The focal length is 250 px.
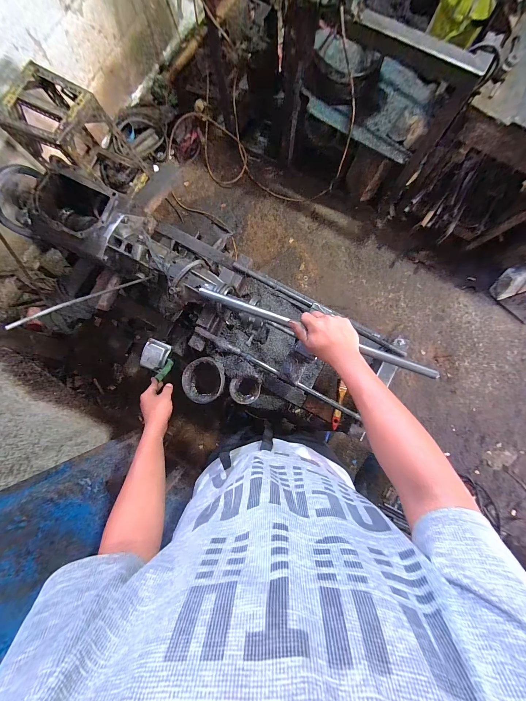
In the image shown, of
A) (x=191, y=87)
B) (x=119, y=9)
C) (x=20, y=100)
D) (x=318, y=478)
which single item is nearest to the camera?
(x=318, y=478)

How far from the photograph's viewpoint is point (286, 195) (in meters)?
1.468

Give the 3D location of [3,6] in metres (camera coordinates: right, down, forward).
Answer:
(-0.909, -1.207, 0.891)

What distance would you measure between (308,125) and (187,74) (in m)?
0.923

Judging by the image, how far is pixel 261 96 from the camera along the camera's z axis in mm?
1360

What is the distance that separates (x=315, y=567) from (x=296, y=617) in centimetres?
5.3

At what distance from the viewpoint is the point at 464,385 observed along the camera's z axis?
1.361 metres

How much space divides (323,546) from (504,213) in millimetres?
1547

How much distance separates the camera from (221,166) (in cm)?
145.8

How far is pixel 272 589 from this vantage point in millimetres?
211

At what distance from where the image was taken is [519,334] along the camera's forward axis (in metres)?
1.389

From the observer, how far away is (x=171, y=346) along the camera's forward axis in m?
0.757

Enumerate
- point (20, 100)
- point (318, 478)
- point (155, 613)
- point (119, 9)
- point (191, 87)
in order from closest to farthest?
1. point (155, 613)
2. point (318, 478)
3. point (20, 100)
4. point (119, 9)
5. point (191, 87)

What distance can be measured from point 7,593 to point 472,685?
75.0 cm

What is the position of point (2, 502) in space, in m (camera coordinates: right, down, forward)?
(-0.659, 0.384, 0.644)

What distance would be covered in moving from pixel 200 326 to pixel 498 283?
5.096 ft

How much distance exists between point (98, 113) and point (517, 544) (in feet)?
8.911

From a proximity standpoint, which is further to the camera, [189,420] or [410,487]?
[189,420]

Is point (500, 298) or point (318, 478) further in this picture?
point (500, 298)

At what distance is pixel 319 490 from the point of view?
35.5cm

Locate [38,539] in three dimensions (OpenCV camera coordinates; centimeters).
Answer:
(-54.8, 46.3, 62.1)

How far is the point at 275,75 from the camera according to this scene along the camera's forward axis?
1.279 meters

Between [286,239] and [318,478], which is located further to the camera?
[286,239]
